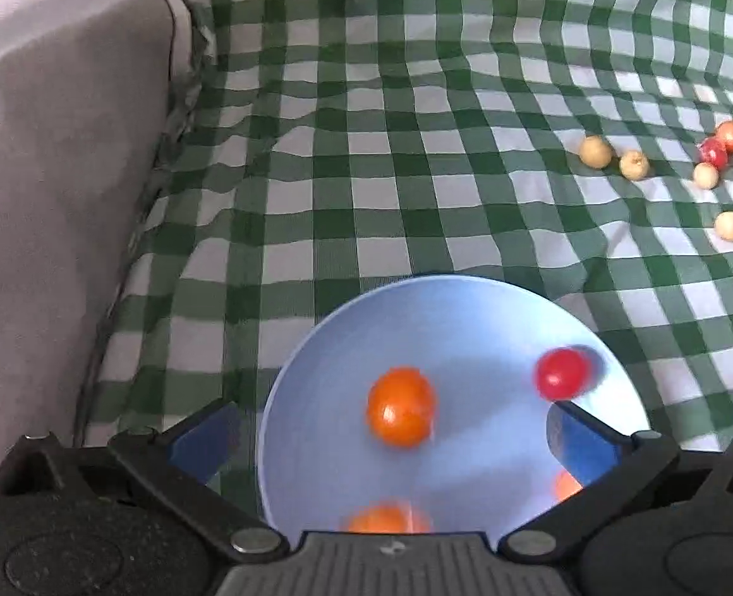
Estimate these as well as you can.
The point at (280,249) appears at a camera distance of 291 mm.
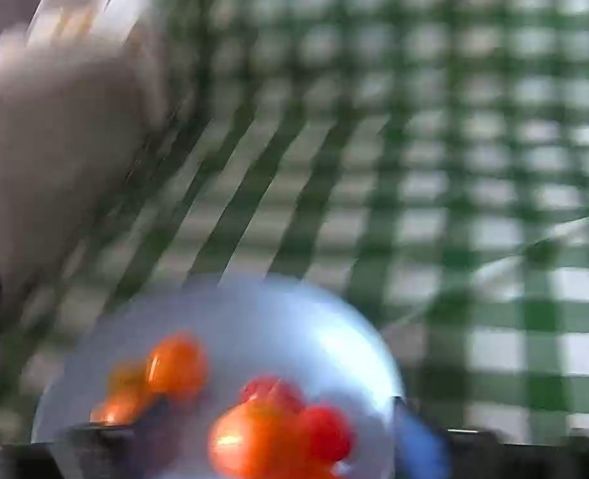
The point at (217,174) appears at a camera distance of 452 mm.
